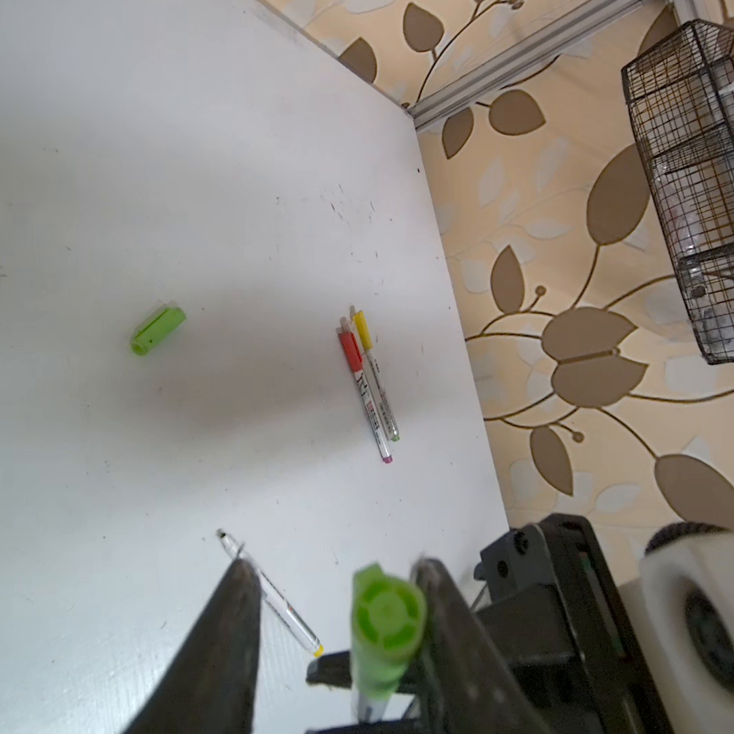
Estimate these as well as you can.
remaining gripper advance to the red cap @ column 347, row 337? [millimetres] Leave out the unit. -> 353
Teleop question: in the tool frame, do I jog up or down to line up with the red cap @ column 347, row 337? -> down
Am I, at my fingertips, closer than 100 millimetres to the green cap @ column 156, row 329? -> no
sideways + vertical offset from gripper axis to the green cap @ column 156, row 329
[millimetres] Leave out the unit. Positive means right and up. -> -119, -48
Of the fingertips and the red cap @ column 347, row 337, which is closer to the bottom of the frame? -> the fingertips
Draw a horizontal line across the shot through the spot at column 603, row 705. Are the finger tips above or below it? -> above
